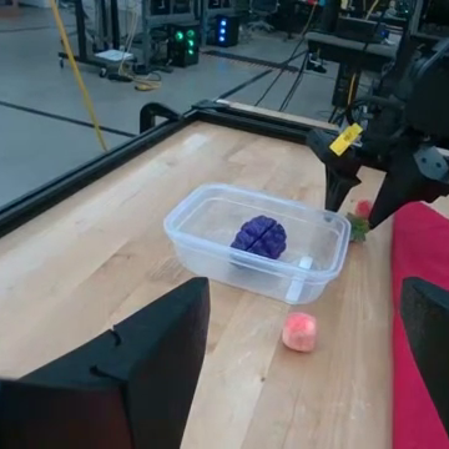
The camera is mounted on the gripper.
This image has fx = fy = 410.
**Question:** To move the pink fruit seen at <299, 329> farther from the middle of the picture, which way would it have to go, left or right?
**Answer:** right

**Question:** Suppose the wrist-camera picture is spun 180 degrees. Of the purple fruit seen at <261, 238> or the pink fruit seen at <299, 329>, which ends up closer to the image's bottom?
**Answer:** the purple fruit

